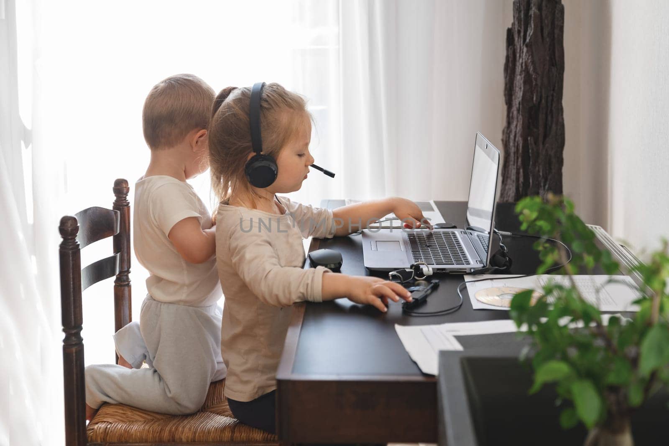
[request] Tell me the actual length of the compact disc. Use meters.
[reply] 0.11
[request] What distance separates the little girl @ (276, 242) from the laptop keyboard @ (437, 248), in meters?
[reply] 0.33
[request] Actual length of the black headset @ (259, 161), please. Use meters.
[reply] 0.18
